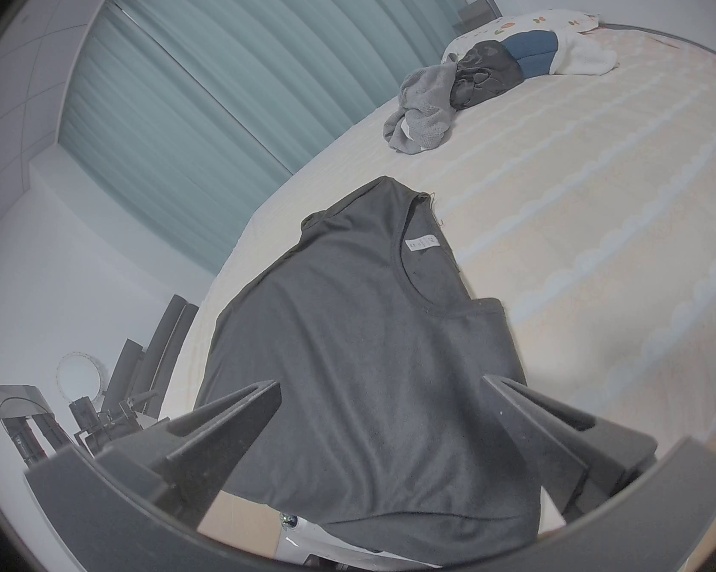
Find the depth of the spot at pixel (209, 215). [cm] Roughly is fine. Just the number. 187
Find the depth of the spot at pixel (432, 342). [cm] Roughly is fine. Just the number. 17
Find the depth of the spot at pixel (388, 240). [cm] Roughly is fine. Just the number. 27
